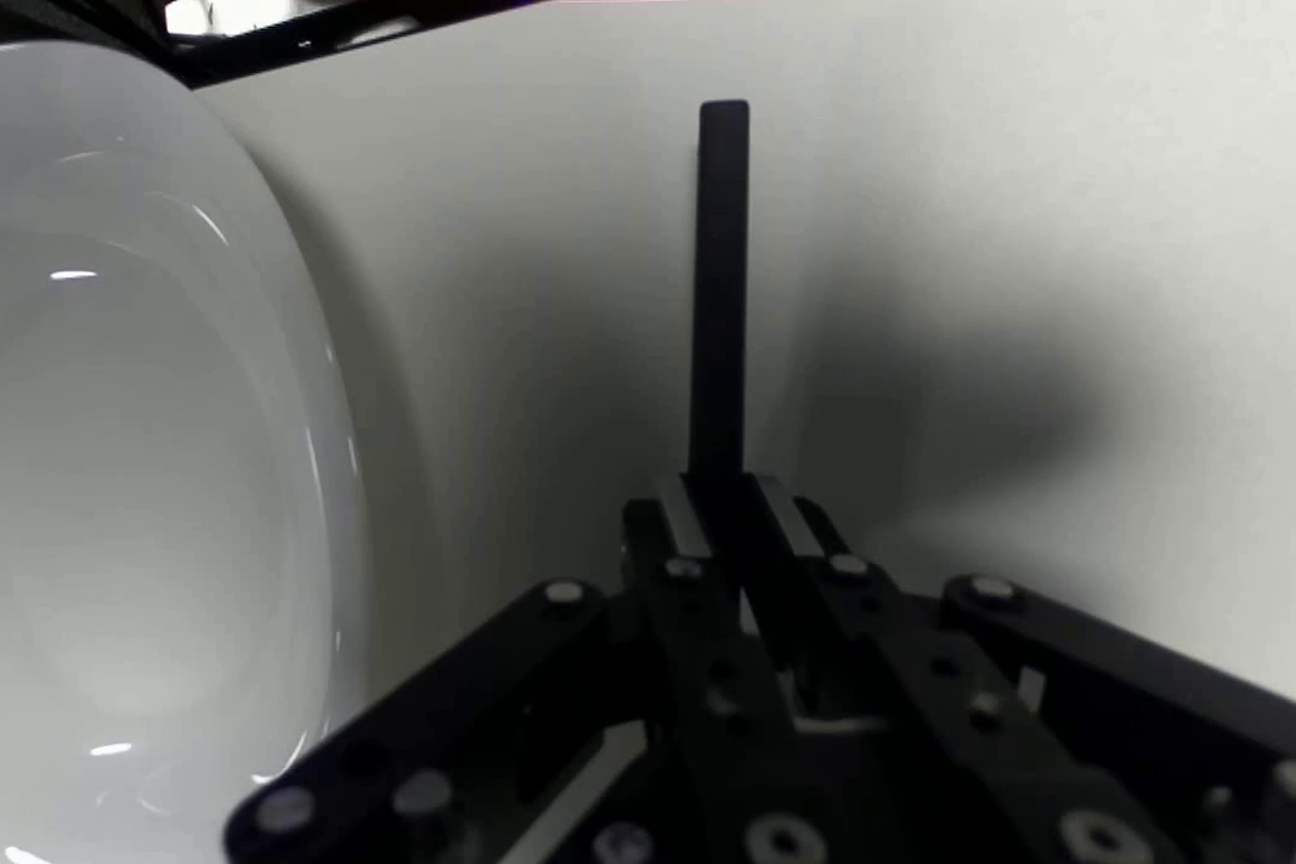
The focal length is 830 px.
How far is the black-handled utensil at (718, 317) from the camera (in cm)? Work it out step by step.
Physical span: about 7.4 cm
Edge pixels: (715, 482), (724, 100)
Span in the image = sqrt((724 - 715)^2 + (482 - 100)^2) = 382 px
Distance from the camera = focal length * physical span / span in the image = 830 * 7.4 / 382 = 16.1 cm
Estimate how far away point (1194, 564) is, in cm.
15.2
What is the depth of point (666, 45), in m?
0.174
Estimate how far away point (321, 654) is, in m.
0.194
